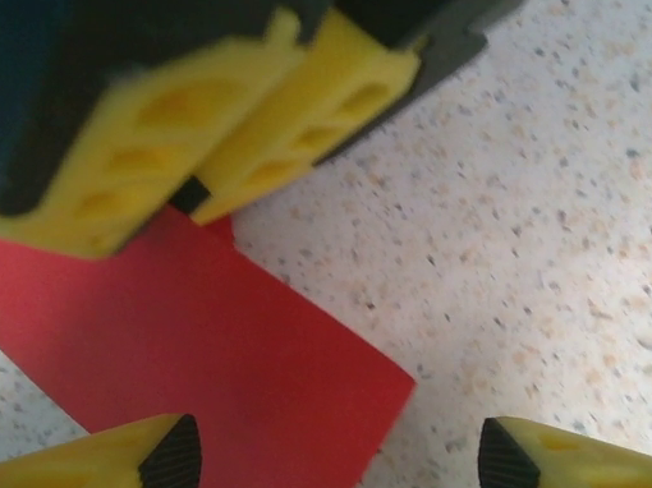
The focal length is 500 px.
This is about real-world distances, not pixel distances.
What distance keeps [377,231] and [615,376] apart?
7.5cm

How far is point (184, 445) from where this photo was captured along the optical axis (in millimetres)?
85

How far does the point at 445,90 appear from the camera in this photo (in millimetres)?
154

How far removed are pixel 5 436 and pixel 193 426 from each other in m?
0.116

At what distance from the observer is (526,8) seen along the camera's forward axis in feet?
0.504

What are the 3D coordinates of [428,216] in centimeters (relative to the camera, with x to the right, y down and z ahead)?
(3.0, -0.8, 14.7)

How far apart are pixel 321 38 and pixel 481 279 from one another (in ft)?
0.305

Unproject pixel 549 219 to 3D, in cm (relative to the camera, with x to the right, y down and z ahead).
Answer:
(6.3, -0.7, 13.9)

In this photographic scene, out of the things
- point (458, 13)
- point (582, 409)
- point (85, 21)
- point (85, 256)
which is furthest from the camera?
point (582, 409)

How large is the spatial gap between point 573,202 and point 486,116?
1.40 inches

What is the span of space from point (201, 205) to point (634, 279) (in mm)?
114

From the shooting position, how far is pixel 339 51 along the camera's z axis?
0.219ft

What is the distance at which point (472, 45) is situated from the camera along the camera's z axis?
0.075 meters

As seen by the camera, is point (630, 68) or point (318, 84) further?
point (630, 68)

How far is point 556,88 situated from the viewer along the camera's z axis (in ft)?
0.480

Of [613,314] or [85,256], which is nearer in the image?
[85,256]

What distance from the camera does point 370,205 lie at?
15.2cm

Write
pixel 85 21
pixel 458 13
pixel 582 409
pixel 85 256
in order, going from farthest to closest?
pixel 582 409 > pixel 85 256 > pixel 458 13 > pixel 85 21

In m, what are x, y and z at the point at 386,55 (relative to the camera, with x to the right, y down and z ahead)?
(0.008, -0.024, 0.064)

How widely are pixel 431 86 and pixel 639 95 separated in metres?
0.092

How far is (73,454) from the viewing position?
7.3 cm

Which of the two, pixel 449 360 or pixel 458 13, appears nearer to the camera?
pixel 458 13

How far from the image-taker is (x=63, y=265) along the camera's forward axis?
14.2cm
